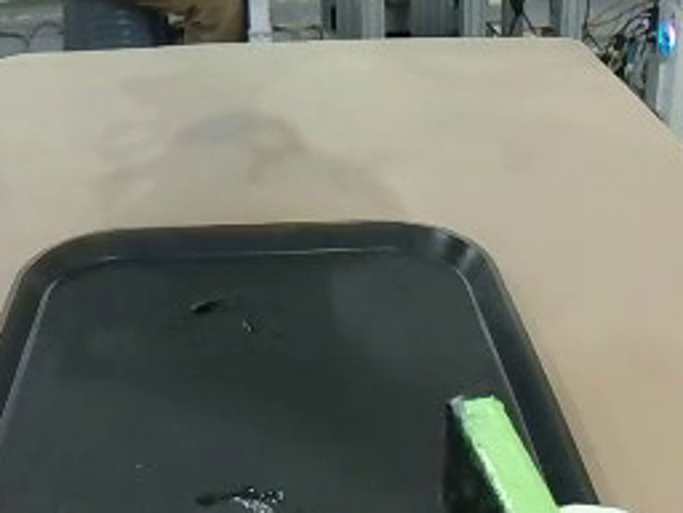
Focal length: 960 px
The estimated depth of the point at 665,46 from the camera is 106.8 inches.
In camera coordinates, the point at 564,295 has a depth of 21.0 inches.
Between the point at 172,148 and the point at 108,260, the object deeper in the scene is the point at 172,148.
